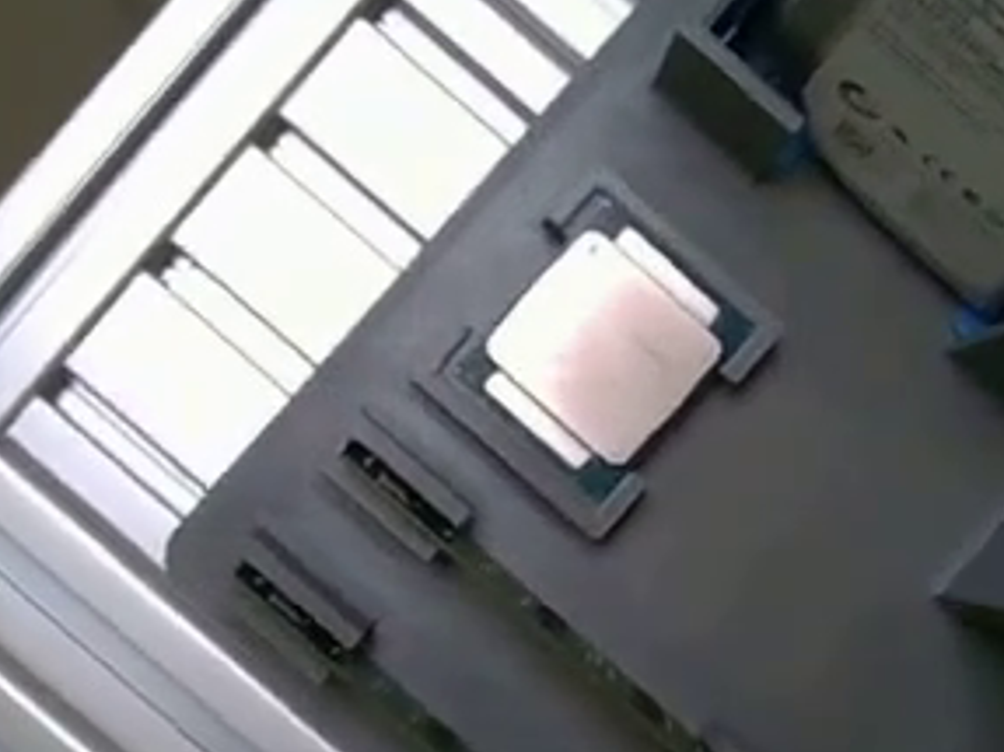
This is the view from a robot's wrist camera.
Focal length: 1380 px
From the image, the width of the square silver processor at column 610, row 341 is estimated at 4.2 centimetres.
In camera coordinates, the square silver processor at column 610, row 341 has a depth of 30.8 centimetres.
